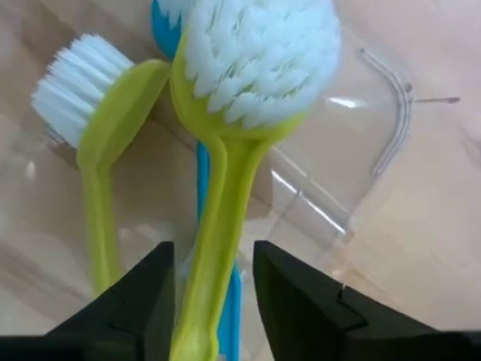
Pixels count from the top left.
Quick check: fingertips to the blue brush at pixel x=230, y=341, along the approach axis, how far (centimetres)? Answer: 3.2 centimetres.
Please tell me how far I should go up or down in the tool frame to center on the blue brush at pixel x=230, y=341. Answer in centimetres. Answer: Down 5.8 centimetres.
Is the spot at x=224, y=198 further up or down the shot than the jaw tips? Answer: Up.
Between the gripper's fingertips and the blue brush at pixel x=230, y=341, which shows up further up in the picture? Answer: The gripper's fingertips.
